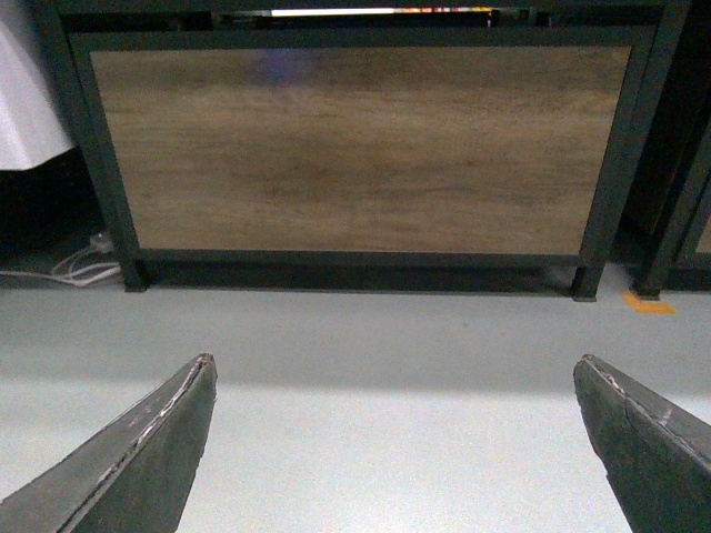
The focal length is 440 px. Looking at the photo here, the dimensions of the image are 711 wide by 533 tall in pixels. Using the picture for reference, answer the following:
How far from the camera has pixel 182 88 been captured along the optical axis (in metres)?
0.83

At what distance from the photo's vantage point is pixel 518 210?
922mm

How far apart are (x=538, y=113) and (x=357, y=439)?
66.7 centimetres

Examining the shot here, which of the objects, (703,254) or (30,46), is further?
(703,254)

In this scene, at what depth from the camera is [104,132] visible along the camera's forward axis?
2.873ft

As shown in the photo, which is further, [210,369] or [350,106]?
[350,106]

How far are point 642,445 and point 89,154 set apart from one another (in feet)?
3.44

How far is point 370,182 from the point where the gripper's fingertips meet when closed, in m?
0.83

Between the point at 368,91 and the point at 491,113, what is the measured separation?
234 mm

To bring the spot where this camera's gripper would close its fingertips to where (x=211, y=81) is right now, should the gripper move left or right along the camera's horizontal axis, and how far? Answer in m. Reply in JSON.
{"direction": "left", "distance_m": 0.276}

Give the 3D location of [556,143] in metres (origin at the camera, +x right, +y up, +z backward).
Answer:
(0.386, 0.247, -0.847)

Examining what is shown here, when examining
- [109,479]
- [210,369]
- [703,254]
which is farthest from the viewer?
[703,254]

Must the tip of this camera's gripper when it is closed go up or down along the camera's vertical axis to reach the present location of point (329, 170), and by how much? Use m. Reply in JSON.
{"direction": "up", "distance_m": 0.228}

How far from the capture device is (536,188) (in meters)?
0.90

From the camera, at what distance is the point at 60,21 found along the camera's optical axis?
77.5 cm

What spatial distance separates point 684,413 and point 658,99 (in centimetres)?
93.1

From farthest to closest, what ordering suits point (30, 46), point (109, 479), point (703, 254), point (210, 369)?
1. point (703, 254)
2. point (30, 46)
3. point (210, 369)
4. point (109, 479)

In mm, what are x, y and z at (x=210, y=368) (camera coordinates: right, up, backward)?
(-32, -21, -97)

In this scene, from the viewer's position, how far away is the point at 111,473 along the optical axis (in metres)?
0.07

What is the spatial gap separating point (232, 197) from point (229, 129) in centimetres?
14.3

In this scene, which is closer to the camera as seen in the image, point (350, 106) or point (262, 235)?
point (350, 106)

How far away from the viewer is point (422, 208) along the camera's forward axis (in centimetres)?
93.1

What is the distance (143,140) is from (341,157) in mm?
402

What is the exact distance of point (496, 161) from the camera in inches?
34.28

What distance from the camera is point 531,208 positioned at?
0.92 m

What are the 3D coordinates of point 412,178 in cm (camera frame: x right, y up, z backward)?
(11.6, 19.0, -89.7)

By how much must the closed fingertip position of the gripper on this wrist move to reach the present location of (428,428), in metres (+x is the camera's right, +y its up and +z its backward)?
(0.111, -0.234, -0.623)
